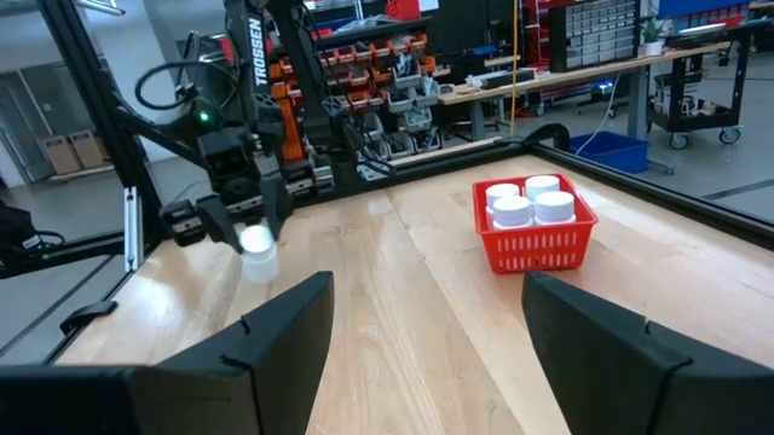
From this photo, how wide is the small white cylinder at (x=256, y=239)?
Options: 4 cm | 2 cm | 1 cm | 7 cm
4 cm

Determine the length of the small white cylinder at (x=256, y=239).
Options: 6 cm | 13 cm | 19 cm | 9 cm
6 cm

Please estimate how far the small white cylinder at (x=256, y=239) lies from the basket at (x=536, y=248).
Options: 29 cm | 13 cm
29 cm

